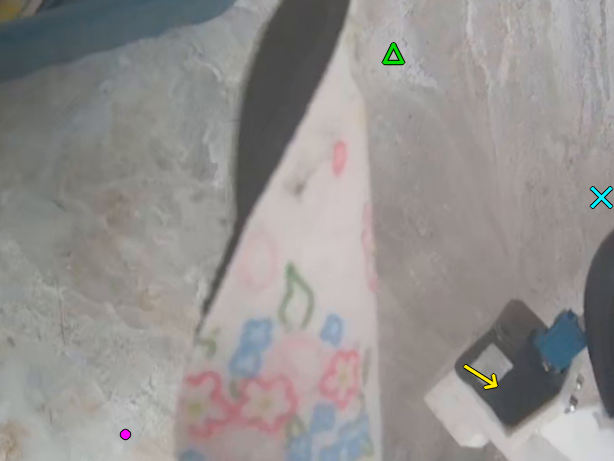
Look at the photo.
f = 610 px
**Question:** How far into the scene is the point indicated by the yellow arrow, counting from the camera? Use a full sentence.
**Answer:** In this image, the depth of the point indicated by the yellow arrow is roughly 225 mm.

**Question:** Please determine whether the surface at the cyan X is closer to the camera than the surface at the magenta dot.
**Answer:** no

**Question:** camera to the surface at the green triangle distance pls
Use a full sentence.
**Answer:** From the look of it, the surface at the green triangle is 363 mm from the camera.

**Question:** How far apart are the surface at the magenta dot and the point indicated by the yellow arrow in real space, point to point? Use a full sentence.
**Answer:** Taking depth into account, the surface at the magenta dot and the point indicated by the yellow arrow are 165 mm apart.

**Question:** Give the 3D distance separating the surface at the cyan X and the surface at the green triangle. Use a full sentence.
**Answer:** The segment joining the surface at the cyan X and the surface at the green triangle has a length of 175 mm.

